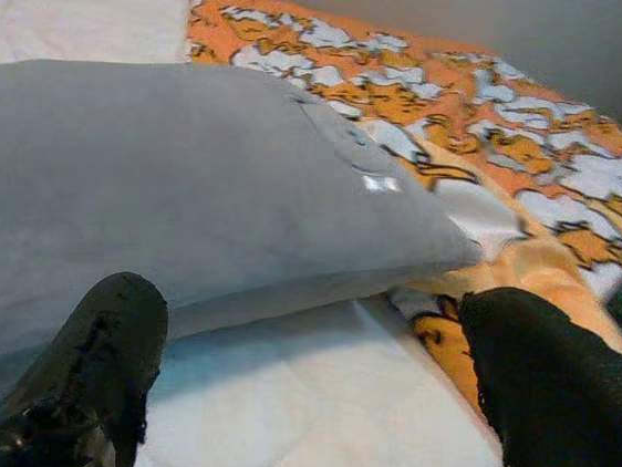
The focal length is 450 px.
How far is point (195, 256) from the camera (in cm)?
21.9
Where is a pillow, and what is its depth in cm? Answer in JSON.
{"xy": [213, 182], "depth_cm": 22.8}
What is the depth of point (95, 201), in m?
0.20
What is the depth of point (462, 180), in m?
0.41
